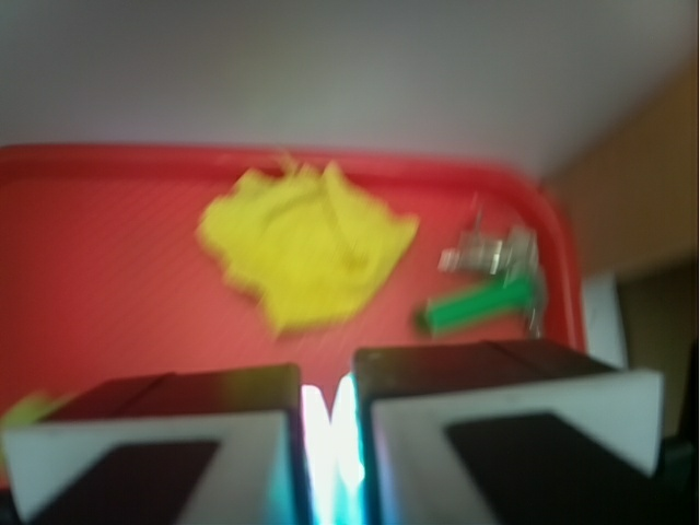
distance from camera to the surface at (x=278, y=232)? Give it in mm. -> Maybe 245 mm.
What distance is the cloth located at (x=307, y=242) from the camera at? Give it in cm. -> Close to 24.5 cm.
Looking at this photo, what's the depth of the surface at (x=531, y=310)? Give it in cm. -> About 23.7 cm.
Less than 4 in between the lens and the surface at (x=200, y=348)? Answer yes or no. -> No
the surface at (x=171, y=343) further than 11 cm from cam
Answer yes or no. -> Yes
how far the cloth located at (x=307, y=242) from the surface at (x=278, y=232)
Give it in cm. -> It comes to 2.1 cm.
